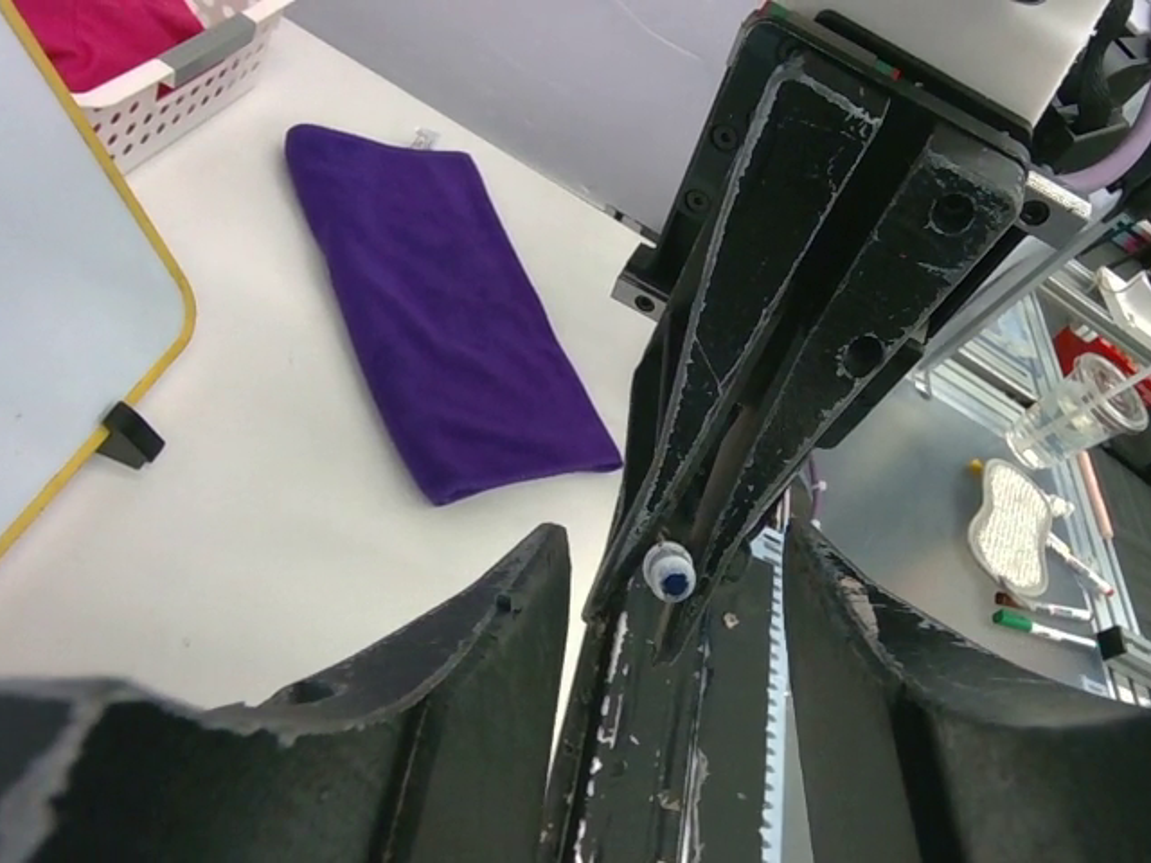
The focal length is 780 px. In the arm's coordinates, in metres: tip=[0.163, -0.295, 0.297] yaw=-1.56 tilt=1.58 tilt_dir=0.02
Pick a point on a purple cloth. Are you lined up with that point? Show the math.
Purple cloth: at (493, 423)
Spot straight below the gripper: (608, 595)
Error right in the image ≈ 0.018 m, after correcting for the viewing angle (in raw pixels, the point is left of the landing spot)
Error up in the image ≈ 0.236 m
Image right, in the arm's axes = (cos(yaw), sin(yaw)) = (cos(-1.56), sin(-1.56)) = (0.011, -1.000)
Image up, in the arm's axes = (-sin(yaw), cos(yaw)) = (1.000, 0.011)
Move = error right × image right + error up × image up = 0.018 × (0.011, -1.000) + 0.236 × (1.000, 0.011) = (0.236, -0.015) m
New position = tip + move = (0.163, -0.295) + (0.236, -0.015) = (0.399, -0.310) m
Distance to move = √(0.236² + (-0.015)²) = 0.236 m
Lined up (within 0.02 m)? 0.236 ≥ 0.02, so no
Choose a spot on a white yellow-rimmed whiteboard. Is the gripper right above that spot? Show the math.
White yellow-rimmed whiteboard: at (49, 288)
Spot straight below the gripper: (608, 595)
Error right in the image ≈ -0.188 m
Error up in the image ≈ 0.170 m
Image right, in the arm's axes = (cos(yaw), sin(yaw)) = (cos(-1.56), sin(-1.56)) = (0.011, -1.000)
Image up, in the arm's axes = (-sin(yaw), cos(yaw)) = (1.000, 0.011)
Move = error right × image right + error up × image up = -0.188 × (0.011, -1.000) + 0.170 × (1.000, 0.011) = (0.168, 0.190) m
New position = tip + move = (0.163, -0.295) + (0.168, 0.190) = (0.331, -0.105) m
Distance to move = √(0.168² + 0.190²) = 0.254 m
Lined up (within 0.02 m)? 0.254 ≥ 0.02, so no
